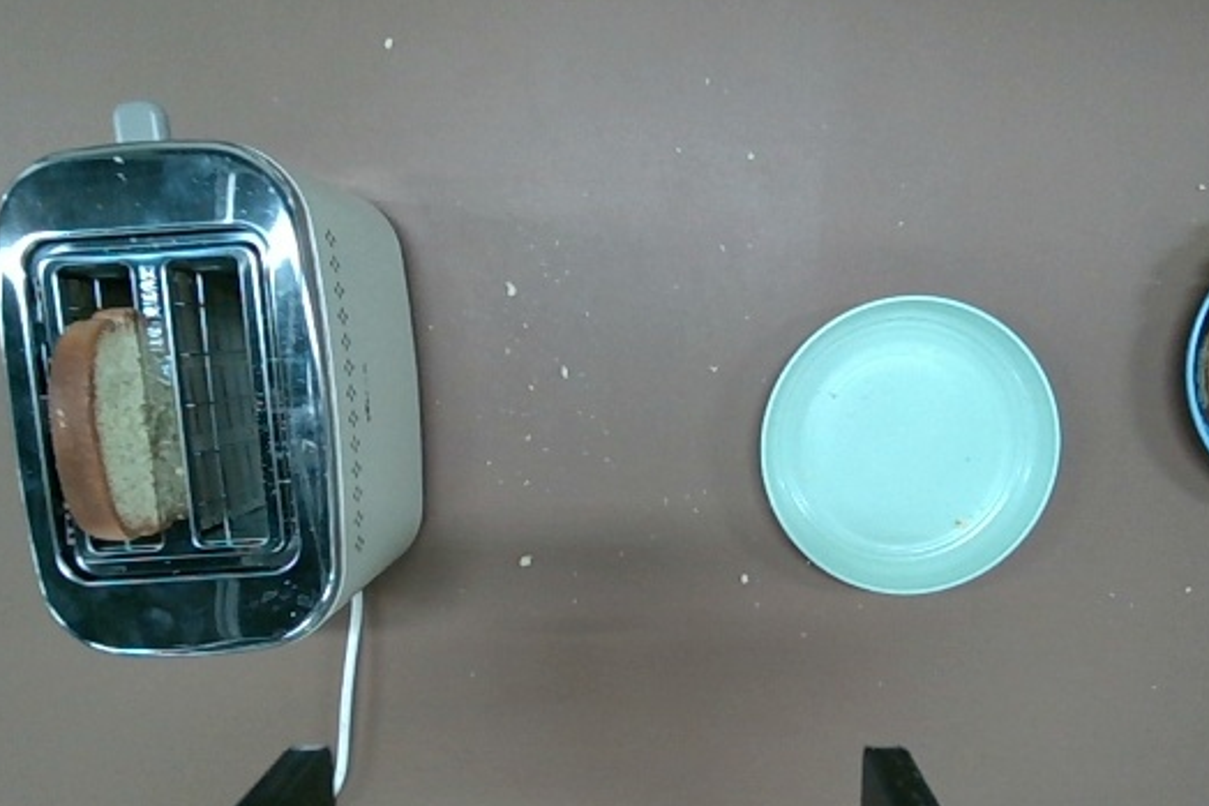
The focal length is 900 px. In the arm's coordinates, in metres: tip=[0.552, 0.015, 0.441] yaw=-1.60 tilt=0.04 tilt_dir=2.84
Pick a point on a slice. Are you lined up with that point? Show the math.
Slice: pixel (114, 423)
Spot straight below the gripper: (651, 433)
Error right in the image: about -0.231 m
Error up in the image: about 0.038 m
Image right, in the arm's axes = (cos(yaw), sin(yaw)) = (cos(-1.60), sin(-1.60)) = (-0.029, -1.000)
Image up, in the arm's axes = (-sin(yaw), cos(yaw)) = (1.000, -0.029)
Move = error right * image right + error up * image up = -0.231 * (-0.029, -1.000) + 0.038 * (1.000, -0.029) = (0.045, 0.230) m
New position = tip + move = (0.552, 0.015) + (0.045, 0.230) = (0.597, 0.245) m
Length of the move = sqrt(0.045^2 + 0.230^2) = 0.234 m
Lined up (within 0.02 m)? 0.234 >= 0.02, so no
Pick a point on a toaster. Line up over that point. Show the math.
Toaster: pixel (264, 278)
Spot straight below the gripper: (651, 433)
Error right in the image: about -0.175 m
Error up in the image: about 0.101 m
Image right, in the arm's axes = (cos(yaw), sin(yaw)) = (cos(-1.60), sin(-1.60)) = (-0.029, -1.000)
Image up, in the arm's axes = (-sin(yaw), cos(yaw)) = (1.000, -0.029)
Move = error right * image right + error up * image up = -0.175 * (-0.029, -1.000) + 0.101 * (1.000, -0.029) = (0.106, 0.172) m
New position = tip + move = (0.552, 0.015) + (0.106, 0.172) = (0.658, 0.187) m
Length of the move = sqrt(0.106^2 + 0.172^2) = 0.202 m
Already lined up (within 0.02 m)? 0.202 >= 0.02, so no
